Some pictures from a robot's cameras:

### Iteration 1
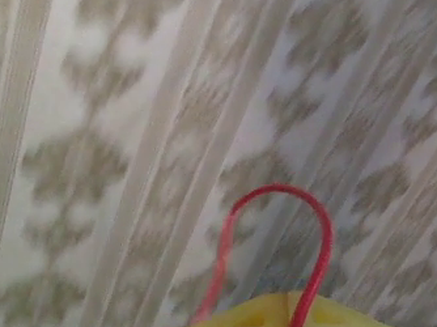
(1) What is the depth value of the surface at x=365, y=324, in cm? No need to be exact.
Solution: That's 8 centimetres.
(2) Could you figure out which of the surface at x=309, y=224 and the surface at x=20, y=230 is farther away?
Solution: That's the surface at x=309, y=224.
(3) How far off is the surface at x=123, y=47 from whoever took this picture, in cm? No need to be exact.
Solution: Close to 31 centimetres.
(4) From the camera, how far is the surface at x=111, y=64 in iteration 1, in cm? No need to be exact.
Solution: Roughly 31 centimetres from the viewpoint.

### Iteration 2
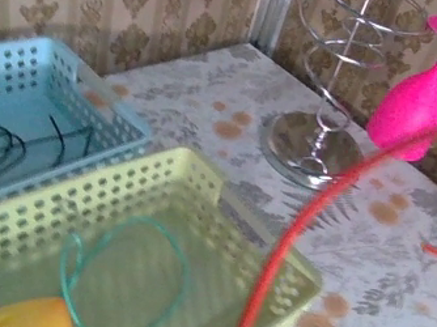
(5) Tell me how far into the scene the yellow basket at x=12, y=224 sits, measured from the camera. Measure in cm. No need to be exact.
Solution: About 45 centimetres.
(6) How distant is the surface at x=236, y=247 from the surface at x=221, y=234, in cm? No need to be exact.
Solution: Close to 2 centimetres.

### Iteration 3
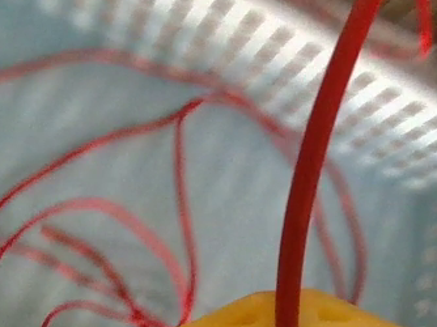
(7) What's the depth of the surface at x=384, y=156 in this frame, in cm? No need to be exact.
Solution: It's about 28 centimetres away.

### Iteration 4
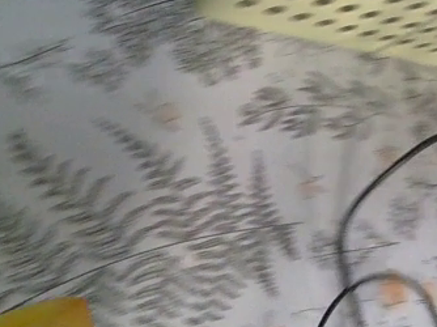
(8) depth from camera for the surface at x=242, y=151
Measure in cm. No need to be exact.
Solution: Its depth is about 22 centimetres.
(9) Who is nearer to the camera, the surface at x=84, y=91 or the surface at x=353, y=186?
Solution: The surface at x=84, y=91 sits closer.
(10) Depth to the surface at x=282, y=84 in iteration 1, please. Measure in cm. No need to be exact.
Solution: About 36 centimetres from the camera.
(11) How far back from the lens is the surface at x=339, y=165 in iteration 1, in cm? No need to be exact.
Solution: That's 44 centimetres.
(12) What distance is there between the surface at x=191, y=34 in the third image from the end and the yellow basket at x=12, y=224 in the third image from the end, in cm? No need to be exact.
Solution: Best guess: 49 centimetres.
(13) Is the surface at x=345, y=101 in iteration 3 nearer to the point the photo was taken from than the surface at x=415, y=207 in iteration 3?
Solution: yes
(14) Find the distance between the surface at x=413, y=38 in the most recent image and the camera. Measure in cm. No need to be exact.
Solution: 26 centimetres.
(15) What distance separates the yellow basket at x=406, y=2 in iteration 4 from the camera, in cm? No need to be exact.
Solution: The yellow basket at x=406, y=2 in iteration 4 sits about 22 centimetres away.
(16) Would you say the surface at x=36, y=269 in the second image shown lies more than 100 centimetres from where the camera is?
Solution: no
